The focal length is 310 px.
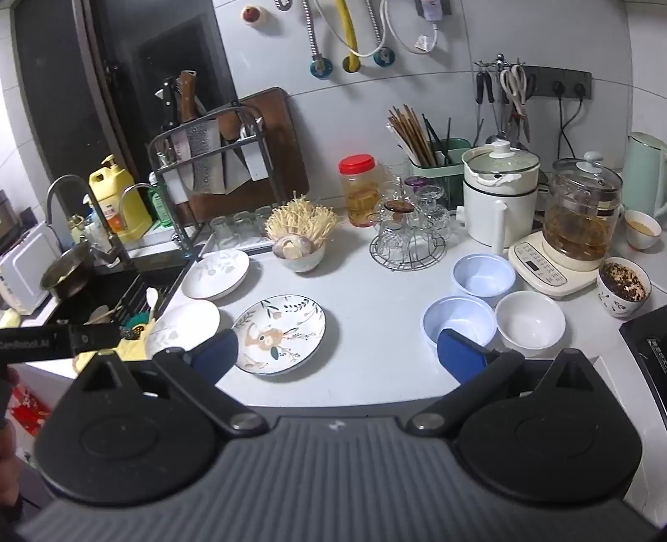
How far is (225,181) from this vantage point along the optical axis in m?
0.690

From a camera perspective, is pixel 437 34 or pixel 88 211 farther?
pixel 88 211

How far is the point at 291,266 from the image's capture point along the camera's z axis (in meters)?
0.644

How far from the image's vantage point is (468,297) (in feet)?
1.522

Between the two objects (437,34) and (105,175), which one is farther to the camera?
(105,175)

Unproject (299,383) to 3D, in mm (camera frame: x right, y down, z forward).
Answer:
(-54, 176, 457)

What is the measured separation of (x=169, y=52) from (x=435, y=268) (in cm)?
99.2

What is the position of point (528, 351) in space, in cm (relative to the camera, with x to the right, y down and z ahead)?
(27.6, 11.8, 36.5)

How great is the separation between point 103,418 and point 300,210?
0.648 m

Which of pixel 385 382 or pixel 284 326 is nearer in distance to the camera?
pixel 385 382

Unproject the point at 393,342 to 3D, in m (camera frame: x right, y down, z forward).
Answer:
(0.096, 0.117, 0.486)

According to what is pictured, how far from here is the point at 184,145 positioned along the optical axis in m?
0.617

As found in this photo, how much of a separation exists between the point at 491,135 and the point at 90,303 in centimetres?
154.0

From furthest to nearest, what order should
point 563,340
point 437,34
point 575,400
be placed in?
point 437,34, point 563,340, point 575,400

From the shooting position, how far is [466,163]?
557 millimetres

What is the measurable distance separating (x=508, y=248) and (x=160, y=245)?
1071mm

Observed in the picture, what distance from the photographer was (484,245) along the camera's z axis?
62.1cm

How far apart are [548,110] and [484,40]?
271 mm

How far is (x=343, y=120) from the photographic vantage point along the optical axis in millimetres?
716

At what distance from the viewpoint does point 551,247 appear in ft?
1.568

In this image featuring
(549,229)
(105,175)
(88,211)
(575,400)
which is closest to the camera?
(575,400)

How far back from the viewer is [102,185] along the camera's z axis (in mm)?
844

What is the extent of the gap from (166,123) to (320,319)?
0.557 metres
